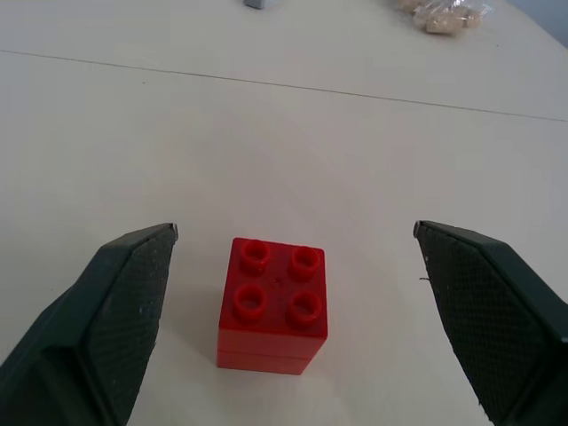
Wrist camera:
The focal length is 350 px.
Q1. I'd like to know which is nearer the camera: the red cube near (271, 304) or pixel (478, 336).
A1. The nearer one is pixel (478, 336).

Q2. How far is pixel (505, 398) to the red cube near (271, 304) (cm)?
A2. About 6.3 centimeters, straight-line.

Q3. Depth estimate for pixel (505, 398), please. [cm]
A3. Roughly 6.5 centimeters from the viewpoint.

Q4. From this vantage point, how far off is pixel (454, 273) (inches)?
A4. 3.2 inches or so.

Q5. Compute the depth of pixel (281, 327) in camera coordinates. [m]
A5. 0.105 meters.

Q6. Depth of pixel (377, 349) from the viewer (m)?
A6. 0.138 meters or so.

